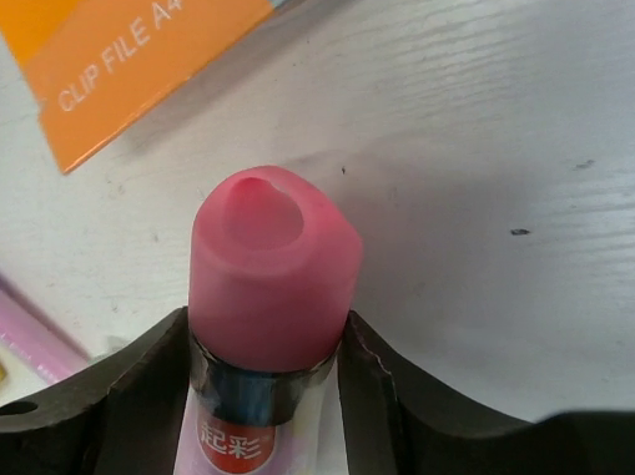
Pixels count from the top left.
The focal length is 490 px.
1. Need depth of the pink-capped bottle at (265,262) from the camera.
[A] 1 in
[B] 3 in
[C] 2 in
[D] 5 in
[D]
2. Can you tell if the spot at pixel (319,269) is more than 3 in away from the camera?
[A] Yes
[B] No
[A]
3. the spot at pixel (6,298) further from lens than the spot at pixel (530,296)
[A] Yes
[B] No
[A]
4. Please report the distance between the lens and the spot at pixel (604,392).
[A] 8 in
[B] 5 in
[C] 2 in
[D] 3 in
[B]
